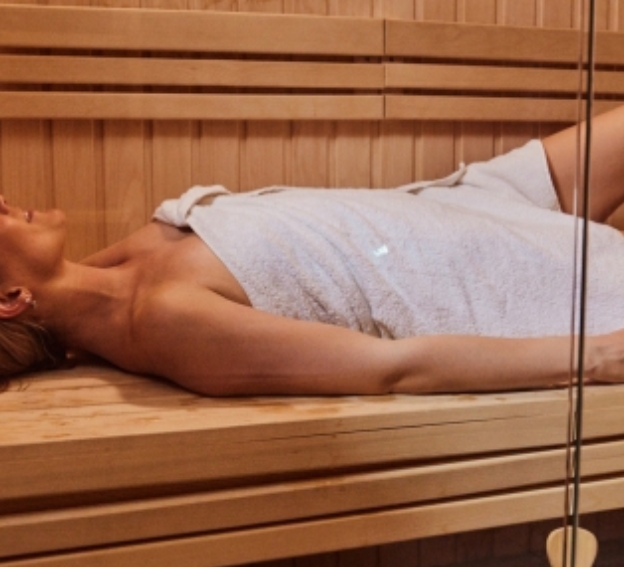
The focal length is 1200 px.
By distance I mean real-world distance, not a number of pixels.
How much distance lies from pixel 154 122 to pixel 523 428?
0.44m

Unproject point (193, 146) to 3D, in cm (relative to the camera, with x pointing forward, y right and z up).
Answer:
(112, -11, 13)

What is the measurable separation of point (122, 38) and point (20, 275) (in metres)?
0.23

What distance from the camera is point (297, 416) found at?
1.15 m

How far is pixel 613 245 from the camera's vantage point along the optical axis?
3.61 feet

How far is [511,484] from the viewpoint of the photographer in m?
1.10

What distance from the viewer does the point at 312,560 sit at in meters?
1.15

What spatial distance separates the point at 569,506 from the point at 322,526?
0.24 metres

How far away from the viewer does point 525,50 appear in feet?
3.75

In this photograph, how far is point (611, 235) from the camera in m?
1.11

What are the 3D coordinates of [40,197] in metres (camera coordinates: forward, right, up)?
(1.04, -0.23, 0.07)

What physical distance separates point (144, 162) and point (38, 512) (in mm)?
327

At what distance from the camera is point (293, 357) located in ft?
3.87

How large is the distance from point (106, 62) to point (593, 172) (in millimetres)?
444

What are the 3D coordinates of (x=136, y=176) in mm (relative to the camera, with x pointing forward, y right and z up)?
(1079, -156, 95)

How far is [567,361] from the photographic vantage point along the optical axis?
1.09m

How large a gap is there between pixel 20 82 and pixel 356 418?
1.41 feet

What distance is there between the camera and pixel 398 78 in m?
1.20
